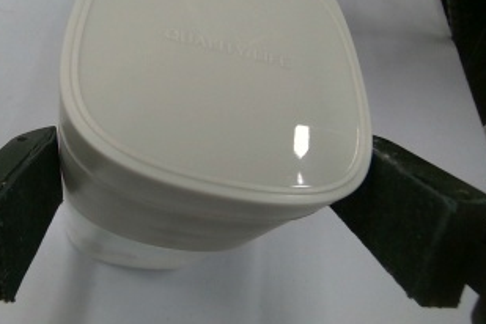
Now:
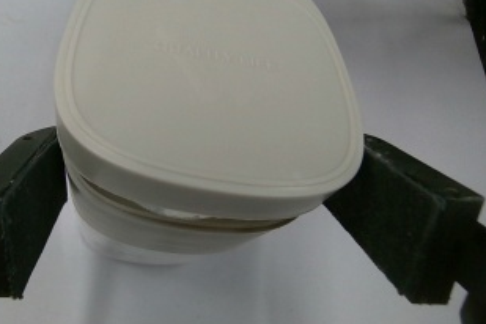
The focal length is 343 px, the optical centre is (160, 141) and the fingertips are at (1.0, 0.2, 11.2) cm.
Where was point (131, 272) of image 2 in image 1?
[116, 277]
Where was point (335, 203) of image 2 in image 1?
[341, 205]
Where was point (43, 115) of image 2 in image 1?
[30, 109]
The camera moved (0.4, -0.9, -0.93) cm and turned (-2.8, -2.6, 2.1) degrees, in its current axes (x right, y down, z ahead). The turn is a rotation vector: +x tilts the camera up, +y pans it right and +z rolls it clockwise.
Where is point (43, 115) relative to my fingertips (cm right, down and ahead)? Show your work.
Same point in image 1: (30, 109)
Lens distortion: small
With the camera's turn undone = (30, 109) rotated by (2.8, 2.6, -2.1) degrees = (45, 97)
Parallax in y = 97 - 115 = -18 px
Pixels from centre = 97 - 141 = -44 px
Depth = (focal length * move down - pixels from centre * move ahead) / parallax = (343 * (-0.9) - (-44) * (-0.93)) / (-18) = (-308.7 - 40.92) / (-18) = -349.62 / (-18) = 19.4 cm
Right of the camera = (x - centre x) * depth / focal length = (43 - 160) * 19.4 / 343 = -6.6 cm
Down from the camera = (y - centre y) * depth / focal length = (115 - 141) * 19.4 / 343 = -1.5 cm
From the fingertips = (right, down, depth) - fingertips = (-6.6, -1.5, 19.4) - (1.0, 0.2, 11.2) = (-7.6, -1.7, 8.2) cm
Between the fingers? no
